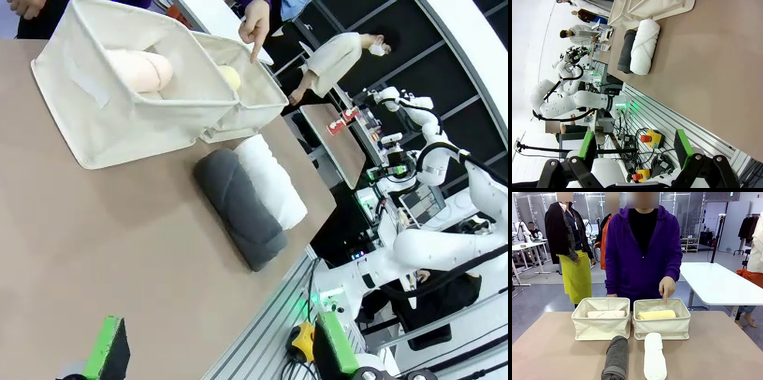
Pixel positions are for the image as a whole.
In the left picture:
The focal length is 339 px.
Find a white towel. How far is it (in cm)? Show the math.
Position in the image: (273, 180)
Endpoints: (243, 141), (297, 222)
Apparent size = √((297 − 243)² + (222 − 141)²) = 97 px
Physical size ≈ 20.5 cm
Distance from the camera = focal length × physical size ÷ apparent size = 339 × 20.5 ÷ 97 = 71.6 cm
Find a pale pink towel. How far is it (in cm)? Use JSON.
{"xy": [140, 70], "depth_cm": 52.2}
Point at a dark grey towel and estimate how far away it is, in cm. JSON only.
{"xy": [242, 208], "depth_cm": 56.5}
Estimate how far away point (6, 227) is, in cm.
32.0
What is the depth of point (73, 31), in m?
0.374
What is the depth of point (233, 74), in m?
0.824
